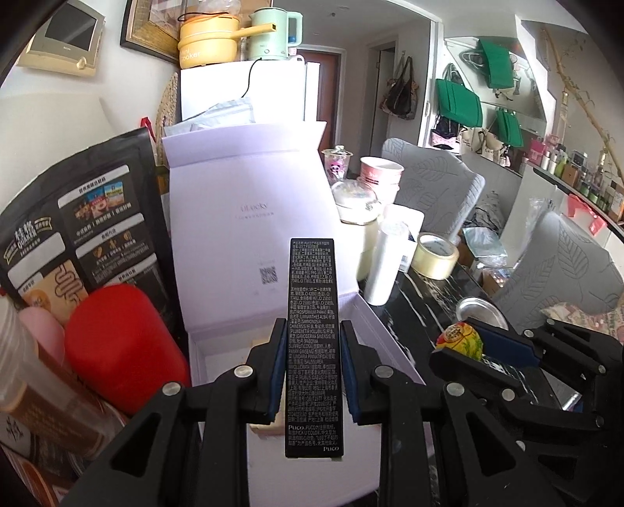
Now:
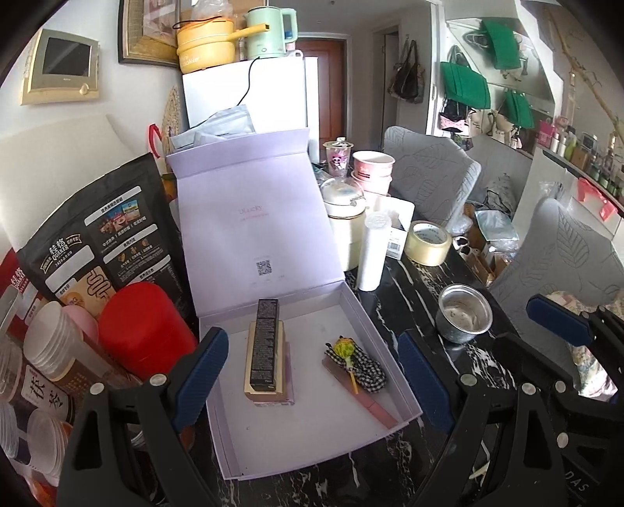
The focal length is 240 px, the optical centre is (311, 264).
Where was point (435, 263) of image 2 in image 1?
[442, 276]
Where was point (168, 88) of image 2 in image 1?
[165, 81]
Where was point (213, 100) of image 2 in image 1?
[209, 99]
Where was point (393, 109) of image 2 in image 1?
[384, 125]
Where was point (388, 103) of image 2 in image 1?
[378, 119]
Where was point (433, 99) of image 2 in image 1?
[425, 115]
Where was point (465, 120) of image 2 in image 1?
[456, 137]
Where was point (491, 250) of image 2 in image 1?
[480, 266]
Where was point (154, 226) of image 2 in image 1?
[140, 217]
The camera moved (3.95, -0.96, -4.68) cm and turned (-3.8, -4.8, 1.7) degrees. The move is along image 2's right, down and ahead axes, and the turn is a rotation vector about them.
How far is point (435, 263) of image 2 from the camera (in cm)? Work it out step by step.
Match in image 1: (442, 276)
Lens distortion: too large to triangulate
Depth by eye ~ 45.4 cm
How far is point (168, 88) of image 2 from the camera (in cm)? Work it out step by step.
Match in image 1: (165, 81)
Lens distortion: too large to triangulate
Depth by eye ~ 61.9 cm
